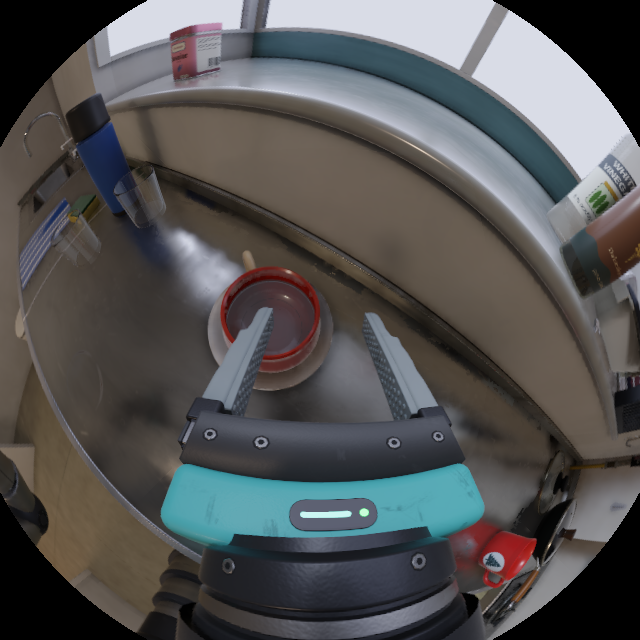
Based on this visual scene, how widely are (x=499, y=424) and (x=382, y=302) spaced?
12.93 inches

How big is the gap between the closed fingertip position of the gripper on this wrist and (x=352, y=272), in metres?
0.16

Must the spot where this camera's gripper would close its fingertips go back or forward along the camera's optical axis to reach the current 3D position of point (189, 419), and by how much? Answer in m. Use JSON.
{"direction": "back", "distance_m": 0.105}

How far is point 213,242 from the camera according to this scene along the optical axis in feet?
0.97

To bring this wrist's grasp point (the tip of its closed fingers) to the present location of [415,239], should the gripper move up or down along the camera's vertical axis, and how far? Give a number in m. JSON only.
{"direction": "up", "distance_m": 0.088}

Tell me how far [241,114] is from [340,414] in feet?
1.25

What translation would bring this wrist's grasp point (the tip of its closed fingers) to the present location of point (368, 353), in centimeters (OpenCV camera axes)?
(6.4, 4.4, 11.1)

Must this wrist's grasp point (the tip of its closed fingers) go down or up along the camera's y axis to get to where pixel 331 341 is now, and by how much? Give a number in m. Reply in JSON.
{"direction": "down", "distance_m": 0.025}

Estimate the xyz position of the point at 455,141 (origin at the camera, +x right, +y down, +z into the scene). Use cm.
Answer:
(14.8, -19.5, 14.9)

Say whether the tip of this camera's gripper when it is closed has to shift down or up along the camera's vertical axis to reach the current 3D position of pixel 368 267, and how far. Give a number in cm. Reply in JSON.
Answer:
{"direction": "up", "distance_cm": 7.2}

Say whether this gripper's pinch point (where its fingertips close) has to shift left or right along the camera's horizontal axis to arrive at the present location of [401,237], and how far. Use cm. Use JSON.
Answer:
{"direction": "right", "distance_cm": 9.2}

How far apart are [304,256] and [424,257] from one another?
0.17m

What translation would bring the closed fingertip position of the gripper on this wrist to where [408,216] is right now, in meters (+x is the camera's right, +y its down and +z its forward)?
(0.091, -0.106, 0.026)

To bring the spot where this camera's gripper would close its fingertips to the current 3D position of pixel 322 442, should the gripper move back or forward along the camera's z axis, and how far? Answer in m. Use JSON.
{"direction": "back", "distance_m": 0.115}

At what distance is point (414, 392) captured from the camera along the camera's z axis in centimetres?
8.6

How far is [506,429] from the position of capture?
0.904 ft

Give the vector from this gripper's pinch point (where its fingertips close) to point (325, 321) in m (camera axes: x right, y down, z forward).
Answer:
(0.008, 0.002, 0.095)

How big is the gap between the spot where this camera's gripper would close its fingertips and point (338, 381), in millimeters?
121

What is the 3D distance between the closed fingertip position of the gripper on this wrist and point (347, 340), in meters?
0.12

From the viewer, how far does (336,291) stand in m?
0.30
